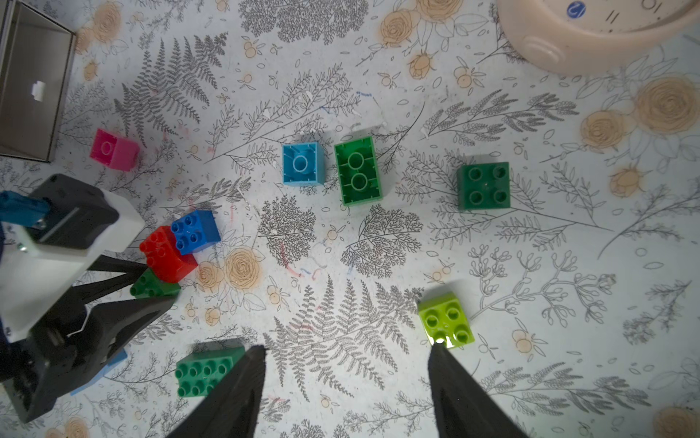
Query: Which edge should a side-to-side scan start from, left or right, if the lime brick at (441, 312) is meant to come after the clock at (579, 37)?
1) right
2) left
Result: 1
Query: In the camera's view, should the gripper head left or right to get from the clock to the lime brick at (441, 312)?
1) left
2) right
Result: 1
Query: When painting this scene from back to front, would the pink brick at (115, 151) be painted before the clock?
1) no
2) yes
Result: 2
